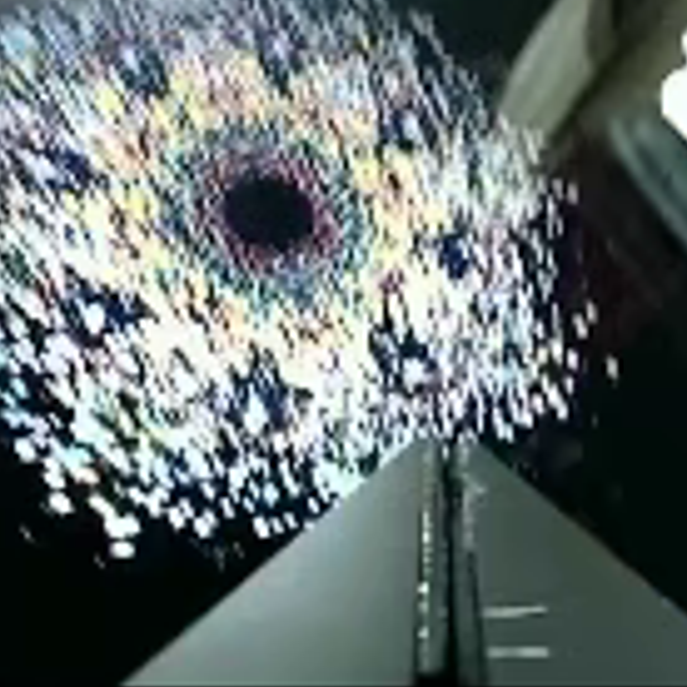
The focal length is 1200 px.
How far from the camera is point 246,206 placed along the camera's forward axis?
2.287ft

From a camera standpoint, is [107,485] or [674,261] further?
[674,261]

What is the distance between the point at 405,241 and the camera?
728 mm

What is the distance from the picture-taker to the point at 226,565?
58.8 centimetres

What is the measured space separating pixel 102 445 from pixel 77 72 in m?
0.24

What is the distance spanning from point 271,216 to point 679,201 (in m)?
0.31

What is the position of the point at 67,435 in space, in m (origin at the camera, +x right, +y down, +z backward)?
(-0.135, 0.045, -0.591)

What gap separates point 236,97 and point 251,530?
280 mm

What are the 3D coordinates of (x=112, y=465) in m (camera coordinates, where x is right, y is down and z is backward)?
(-0.113, 0.060, -0.592)

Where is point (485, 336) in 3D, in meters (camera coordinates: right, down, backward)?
(0.085, -0.004, -0.715)

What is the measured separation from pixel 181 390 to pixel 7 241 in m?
0.12

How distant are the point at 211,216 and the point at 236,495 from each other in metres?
0.17

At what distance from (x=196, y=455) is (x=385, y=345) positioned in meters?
0.14

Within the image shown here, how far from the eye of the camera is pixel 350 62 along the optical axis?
785 mm

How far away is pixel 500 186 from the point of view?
78.1cm

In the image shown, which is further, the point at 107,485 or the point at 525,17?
the point at 525,17

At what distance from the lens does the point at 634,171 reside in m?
0.83

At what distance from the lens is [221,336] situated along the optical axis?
0.65 m

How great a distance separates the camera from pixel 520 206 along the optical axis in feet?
2.55

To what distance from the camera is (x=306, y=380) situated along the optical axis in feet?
2.15
